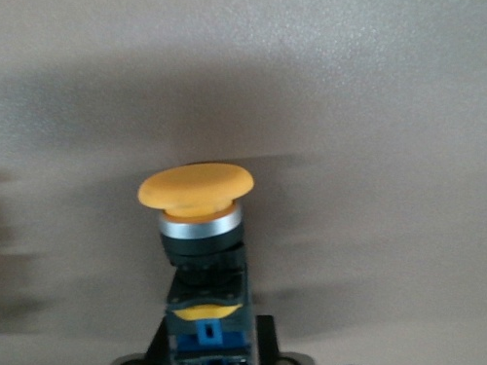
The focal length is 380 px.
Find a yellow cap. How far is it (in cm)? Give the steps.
Location: (194, 188)
Opposite edges: (137, 196), (254, 185)
Size in pixels = sqrt((254 - 137)^2 + (196 - 185)^2) = 118 px
Physical size: about 4.0 cm
Distance from the camera = focal length * physical size / size in pixels = 380 * 4.0 / 118 = 12.9 cm
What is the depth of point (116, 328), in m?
0.17
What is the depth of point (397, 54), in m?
0.13
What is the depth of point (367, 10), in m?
0.13
